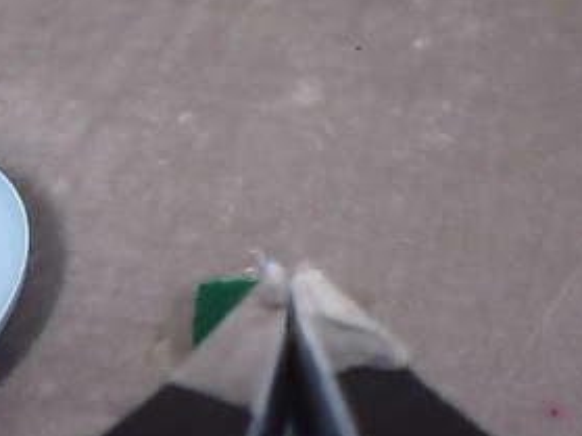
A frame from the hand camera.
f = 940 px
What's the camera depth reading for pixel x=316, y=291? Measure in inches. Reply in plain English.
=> Looking through the camera, pixel x=316, y=291 is about 4.8in away.
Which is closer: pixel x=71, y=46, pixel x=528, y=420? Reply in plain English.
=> Comparing pixel x=71, y=46 and pixel x=528, y=420, the smaller distance from the camera belongs to pixel x=528, y=420.
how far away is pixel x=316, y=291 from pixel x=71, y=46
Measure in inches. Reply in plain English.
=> A straight line from pixel x=71, y=46 to pixel x=316, y=291 would be 20.8in long.
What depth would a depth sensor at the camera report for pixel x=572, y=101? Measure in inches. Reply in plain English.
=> Along the camera's viewing axis, pixel x=572, y=101 is 21.4in out.
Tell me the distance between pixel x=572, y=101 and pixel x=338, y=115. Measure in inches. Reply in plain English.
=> distance from pixel x=572, y=101 to pixel x=338, y=115 is roughly 5.4in
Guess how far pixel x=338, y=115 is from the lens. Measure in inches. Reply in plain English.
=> From the viewpoint of this photo, pixel x=338, y=115 is 21.7in away.
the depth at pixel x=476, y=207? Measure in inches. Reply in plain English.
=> The estimated depth of pixel x=476, y=207 from the camera is 19.5in.
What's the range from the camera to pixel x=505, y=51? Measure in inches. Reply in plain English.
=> The distance between the lens and pixel x=505, y=51 is 22.8in.
